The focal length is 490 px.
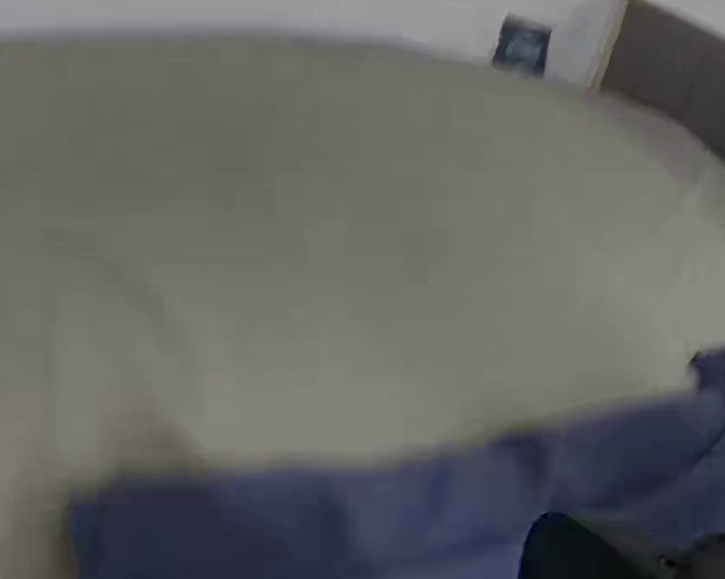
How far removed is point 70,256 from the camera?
0.316 meters

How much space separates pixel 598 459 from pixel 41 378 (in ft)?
1.177

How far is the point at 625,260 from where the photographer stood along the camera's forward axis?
1.729ft

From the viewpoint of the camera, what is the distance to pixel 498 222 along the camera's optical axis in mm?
504

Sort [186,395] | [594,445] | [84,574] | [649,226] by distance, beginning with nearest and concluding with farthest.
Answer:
1. [84,574]
2. [186,395]
3. [594,445]
4. [649,226]

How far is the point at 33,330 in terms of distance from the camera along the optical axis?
0.857 feet

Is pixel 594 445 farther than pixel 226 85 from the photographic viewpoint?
No

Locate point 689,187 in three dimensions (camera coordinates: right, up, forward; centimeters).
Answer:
(62.1, 18.4, 79.3)

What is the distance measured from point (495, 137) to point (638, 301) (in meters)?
0.342

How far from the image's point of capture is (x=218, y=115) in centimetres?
55.2

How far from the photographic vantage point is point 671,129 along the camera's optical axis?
1060 millimetres

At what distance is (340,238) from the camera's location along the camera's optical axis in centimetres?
41.2

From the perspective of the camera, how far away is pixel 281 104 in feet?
2.018

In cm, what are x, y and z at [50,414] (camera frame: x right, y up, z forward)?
(-16.9, -7.1, 22.7)

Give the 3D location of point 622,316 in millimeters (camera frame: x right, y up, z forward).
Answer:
(254, -26, 442)

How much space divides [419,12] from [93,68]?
0.835 m

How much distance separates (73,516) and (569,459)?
0.965 ft

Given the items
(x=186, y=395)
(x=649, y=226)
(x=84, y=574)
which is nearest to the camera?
(x=84, y=574)

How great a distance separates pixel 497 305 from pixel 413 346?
0.328 ft

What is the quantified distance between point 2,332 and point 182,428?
0.139m

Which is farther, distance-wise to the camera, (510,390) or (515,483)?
(510,390)

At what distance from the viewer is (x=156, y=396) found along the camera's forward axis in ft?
0.846

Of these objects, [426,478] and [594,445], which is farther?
[594,445]
